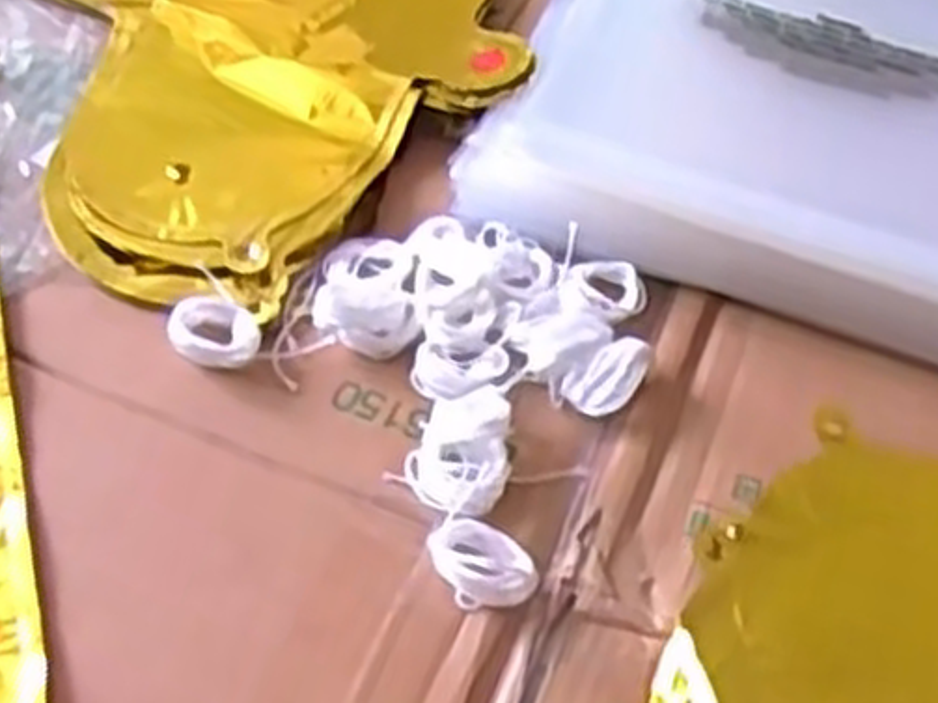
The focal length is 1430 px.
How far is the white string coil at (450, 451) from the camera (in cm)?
44.7
